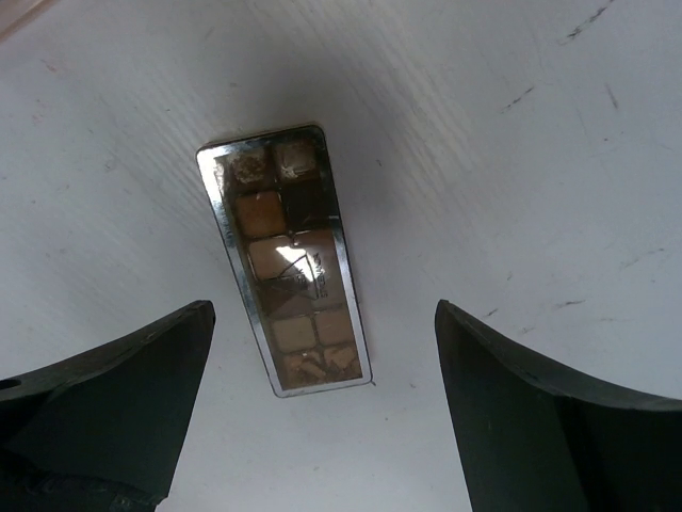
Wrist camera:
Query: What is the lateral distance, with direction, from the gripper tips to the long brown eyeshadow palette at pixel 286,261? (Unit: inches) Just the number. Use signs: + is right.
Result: -0.7
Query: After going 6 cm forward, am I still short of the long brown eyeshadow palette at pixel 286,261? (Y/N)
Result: N
